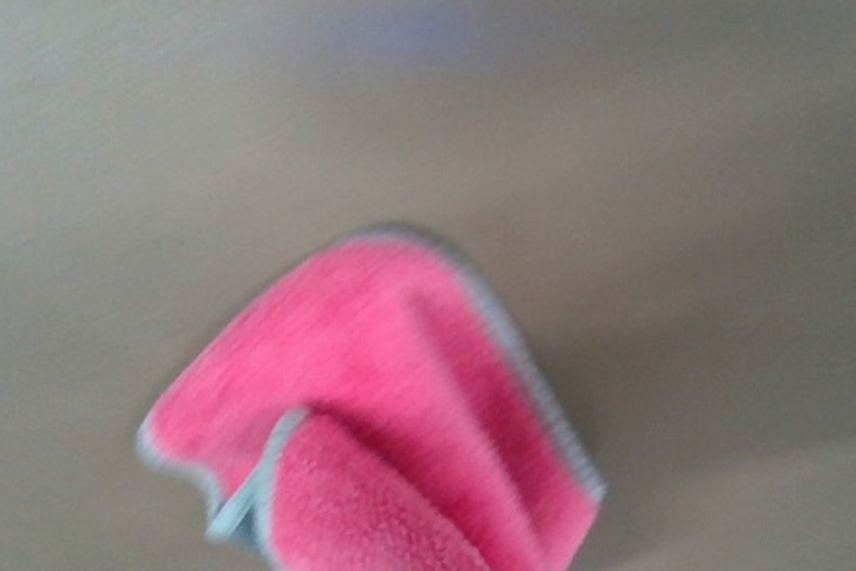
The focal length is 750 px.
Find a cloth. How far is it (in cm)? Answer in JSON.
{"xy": [371, 434], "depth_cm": 17.9}
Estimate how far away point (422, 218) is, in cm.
18.4
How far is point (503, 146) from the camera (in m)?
0.18
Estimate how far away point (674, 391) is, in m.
0.21
